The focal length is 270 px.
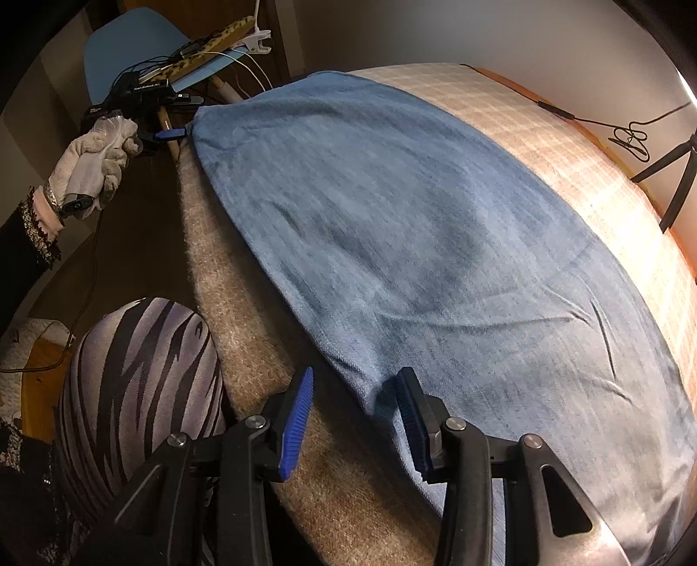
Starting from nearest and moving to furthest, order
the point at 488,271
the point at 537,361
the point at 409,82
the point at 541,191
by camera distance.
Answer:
the point at 537,361, the point at 488,271, the point at 541,191, the point at 409,82

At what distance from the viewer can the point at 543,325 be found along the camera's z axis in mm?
127

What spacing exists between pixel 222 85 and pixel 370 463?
863 mm

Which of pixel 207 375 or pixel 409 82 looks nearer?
pixel 207 375

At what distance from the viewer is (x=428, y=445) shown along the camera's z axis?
0.234 ft

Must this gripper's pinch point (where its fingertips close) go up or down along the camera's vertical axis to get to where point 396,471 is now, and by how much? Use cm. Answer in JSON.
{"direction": "down", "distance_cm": 4.7}

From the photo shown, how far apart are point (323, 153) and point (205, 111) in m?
0.237

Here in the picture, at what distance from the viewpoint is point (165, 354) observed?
105mm

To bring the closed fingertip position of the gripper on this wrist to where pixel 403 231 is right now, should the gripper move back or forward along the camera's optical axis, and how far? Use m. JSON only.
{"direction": "forward", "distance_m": 0.030}

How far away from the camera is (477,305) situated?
135 millimetres

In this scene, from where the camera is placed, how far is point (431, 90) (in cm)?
27.1

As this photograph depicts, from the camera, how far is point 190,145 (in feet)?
0.855

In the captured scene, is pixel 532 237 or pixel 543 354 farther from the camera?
pixel 532 237

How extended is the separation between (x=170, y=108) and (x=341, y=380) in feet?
1.241

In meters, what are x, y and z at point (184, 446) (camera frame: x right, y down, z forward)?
(-0.052, 0.046, 0.063)

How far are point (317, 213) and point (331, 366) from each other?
3.85 inches

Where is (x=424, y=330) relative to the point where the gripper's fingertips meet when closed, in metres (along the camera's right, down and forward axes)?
(0.037, -0.020, 0.004)

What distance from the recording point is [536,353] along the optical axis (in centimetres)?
12.1

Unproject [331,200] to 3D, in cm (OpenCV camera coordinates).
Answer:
(-1.3, -6.7, 17.4)

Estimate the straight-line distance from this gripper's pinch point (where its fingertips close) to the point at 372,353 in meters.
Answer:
0.014

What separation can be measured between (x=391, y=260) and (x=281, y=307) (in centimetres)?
6.9

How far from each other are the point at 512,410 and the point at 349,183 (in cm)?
17.7

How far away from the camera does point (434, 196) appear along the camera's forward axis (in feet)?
0.555

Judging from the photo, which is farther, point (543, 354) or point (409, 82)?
point (409, 82)

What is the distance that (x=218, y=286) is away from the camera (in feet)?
0.532

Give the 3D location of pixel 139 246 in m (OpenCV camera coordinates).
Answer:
(-0.753, -0.187, 0.727)

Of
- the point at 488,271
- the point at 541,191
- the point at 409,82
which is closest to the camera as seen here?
the point at 488,271
